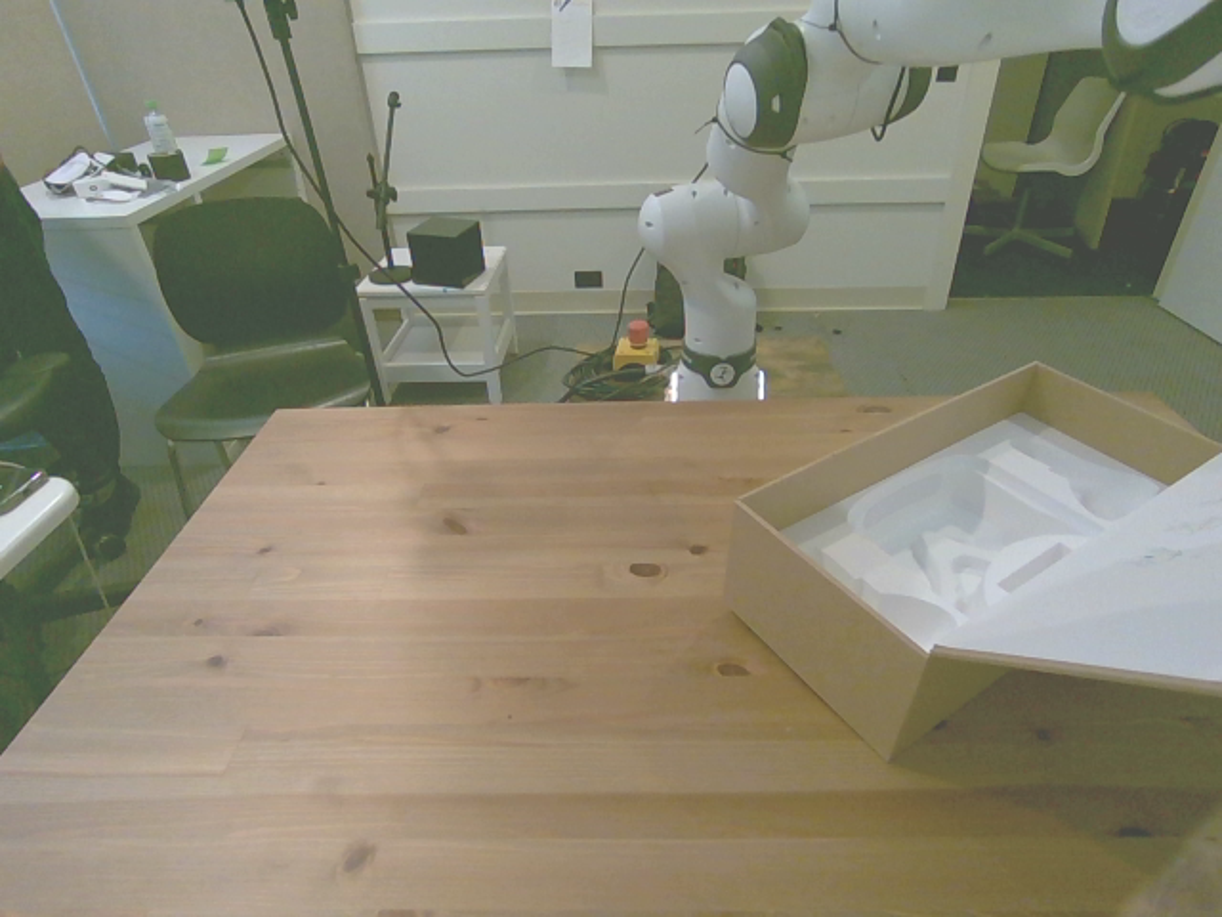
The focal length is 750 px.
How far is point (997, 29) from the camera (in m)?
0.57
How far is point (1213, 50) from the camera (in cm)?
39.8
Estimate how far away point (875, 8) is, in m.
0.61
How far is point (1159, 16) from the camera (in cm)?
40.7
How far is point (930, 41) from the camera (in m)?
0.59
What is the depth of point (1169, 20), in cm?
40.2
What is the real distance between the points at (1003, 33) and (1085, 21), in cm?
5.5
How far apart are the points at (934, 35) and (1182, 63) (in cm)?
21.8
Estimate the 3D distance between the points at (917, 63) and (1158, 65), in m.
0.24
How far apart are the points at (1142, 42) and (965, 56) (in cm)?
20.0
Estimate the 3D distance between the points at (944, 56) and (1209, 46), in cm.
23.3
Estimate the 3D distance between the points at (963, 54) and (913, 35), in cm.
4.2
